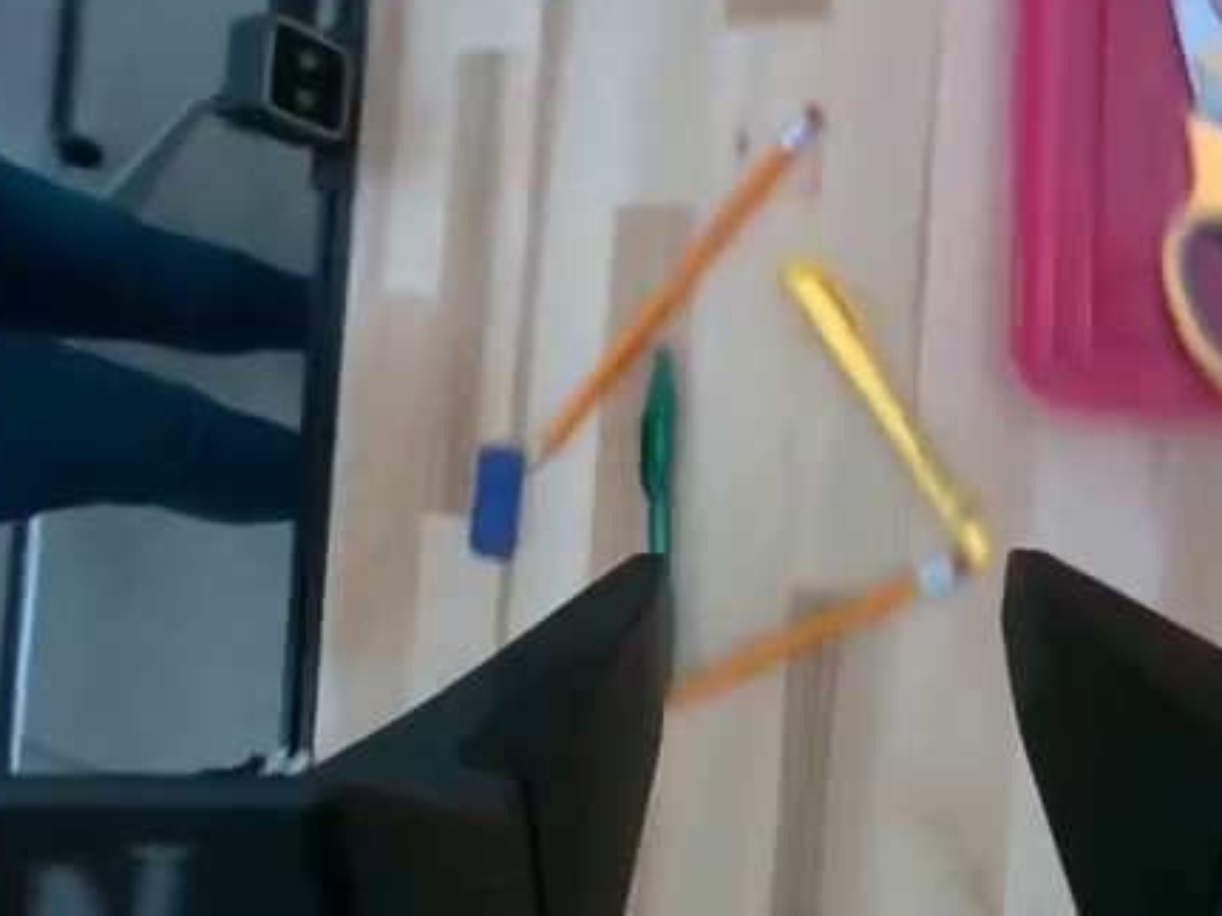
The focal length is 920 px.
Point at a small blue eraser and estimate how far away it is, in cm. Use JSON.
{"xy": [500, 466], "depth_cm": 39.6}
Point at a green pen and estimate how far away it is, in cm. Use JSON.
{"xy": [659, 398], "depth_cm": 37.5}
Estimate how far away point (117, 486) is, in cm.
82.1
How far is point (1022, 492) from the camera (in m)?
0.331
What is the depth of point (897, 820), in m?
0.341
